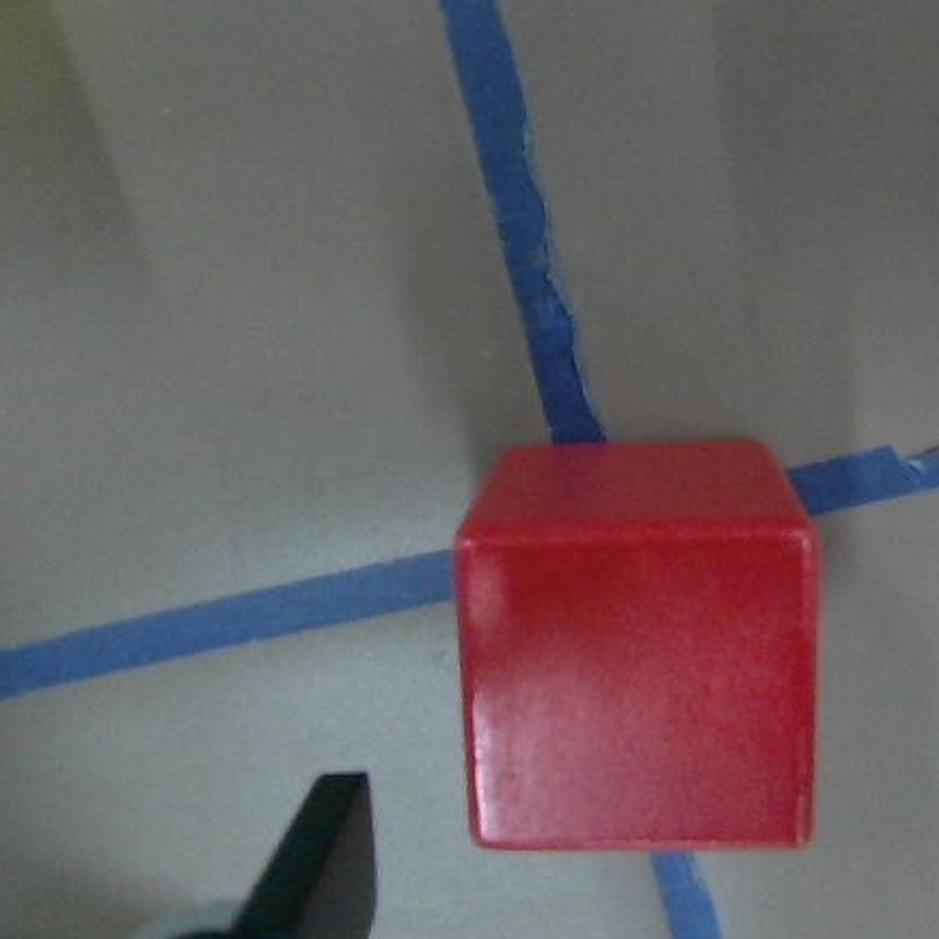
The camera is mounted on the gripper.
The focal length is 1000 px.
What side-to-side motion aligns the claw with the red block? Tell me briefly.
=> Looks like 6 mm to the left.
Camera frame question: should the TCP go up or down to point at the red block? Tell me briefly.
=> Up.
